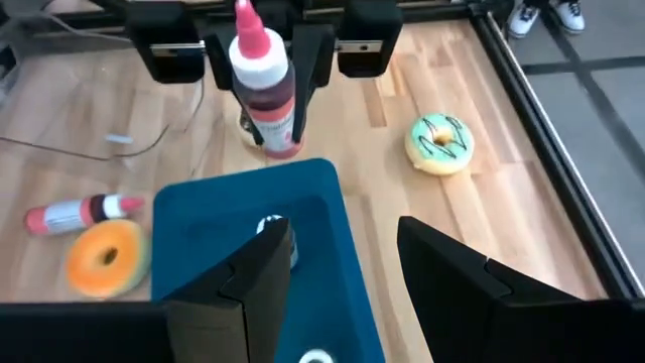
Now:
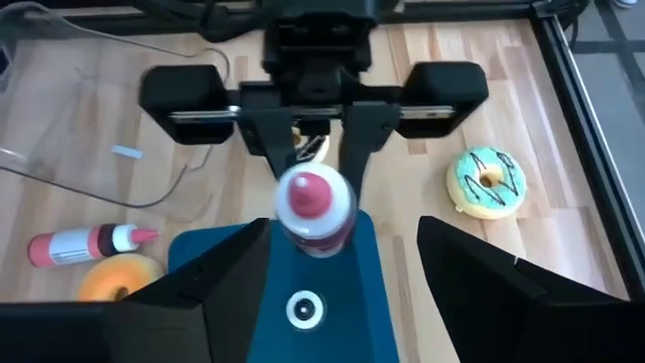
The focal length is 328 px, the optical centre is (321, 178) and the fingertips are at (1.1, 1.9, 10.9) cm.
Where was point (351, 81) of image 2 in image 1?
[296, 19]
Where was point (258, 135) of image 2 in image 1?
[223, 54]
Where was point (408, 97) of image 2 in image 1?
[345, 34]
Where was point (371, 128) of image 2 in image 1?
[311, 49]
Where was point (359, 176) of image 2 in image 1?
[302, 96]
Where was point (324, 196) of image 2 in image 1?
[263, 38]
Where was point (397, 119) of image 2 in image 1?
[334, 49]
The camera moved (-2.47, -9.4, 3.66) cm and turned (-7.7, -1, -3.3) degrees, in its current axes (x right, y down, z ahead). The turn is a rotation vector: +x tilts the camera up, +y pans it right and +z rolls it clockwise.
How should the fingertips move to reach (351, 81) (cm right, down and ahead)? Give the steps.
Match in image 1: (296, 19)
Lens distortion: small
Corrected for the turn = (296, 19) rotated by (7.7, 1, 3.3) degrees = (311, -41)
Disparity in y = -41 - 81 = -122 px
Pixels from centre = -41 - 178 = -219 px
Depth = (focal length * move down - pixels from centre * move ahead) / disparity = (328 * (-9.4) - (-219) * 3.66) / (-122) = (-3083.2 - (-801.54)) / (-122) = -2281.66 / (-122) = 18.7 cm
Right of the camera = (x - centre x) * depth / focal length = (351 - 321) * 18.7 / 328 = 1.7 cm
Down from the camera = (y - centre y) * depth / focal length = (81 - 178) * 18.7 / 328 = -5.5 cm
Offset = (right, down, depth) - fingertips = (1.7, -5.5, 18.7) - (1.1, 1.9, 10.9) = (0.6, -7.4, 7.8) cm
Between the fingers? no
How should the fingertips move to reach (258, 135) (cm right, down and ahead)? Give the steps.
Match in image 1: (223, 54)
Lens distortion: small
Corrected for the turn = (223, 54) rotated by (7.7, 1, 3.3) degrees = (232, -4)
Disparity in y = -4 - 135 = -139 px
Pixels from centre = -4 - 178 = -182 px
Depth = (focal length * move down - pixels from centre * move ahead) / disparity = (328 * (-9.4) - (-182) * 3.66) / (-139) = (-3083.2 - (-666.12)) / (-139) = -2417.08 / (-139) = 17.4 cm
Right of the camera = (x - centre x) * depth / focal length = (258 - 321) * 17.4 / 328 = -3.3 cm
Down from the camera = (y - centre y) * depth / focal length = (135 - 178) * 17.4 / 328 = -2.3 cm
Offset = (right, down, depth) - fingertips = (-3.3, -2.3, 17.4) - (1.1, 1.9, 10.9) = (-4.4, -4.2, 6.5) cm
Between the fingers? no
